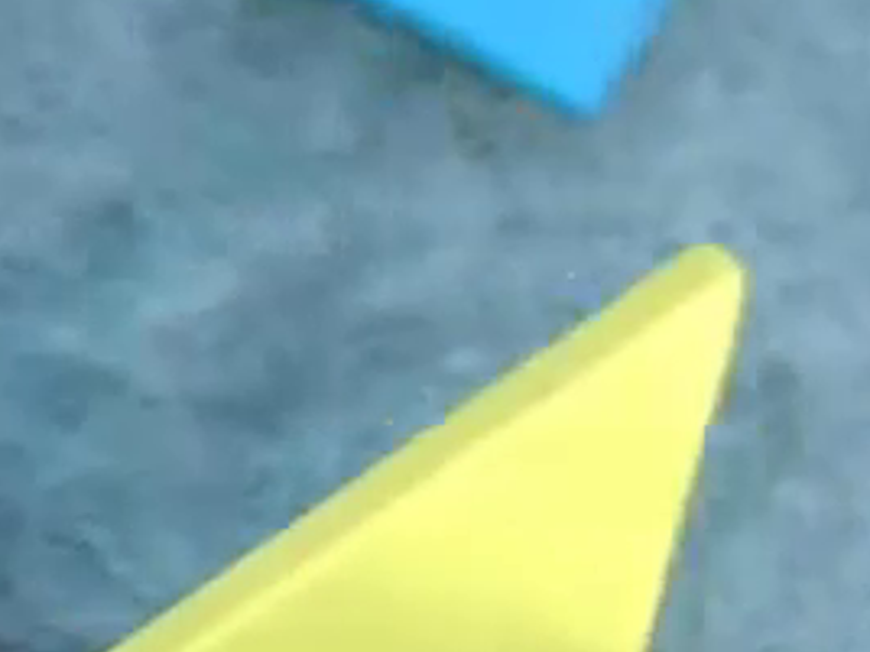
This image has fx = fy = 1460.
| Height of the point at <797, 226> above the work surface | 0.0 centimeters |
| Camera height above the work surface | 12.5 centimeters |
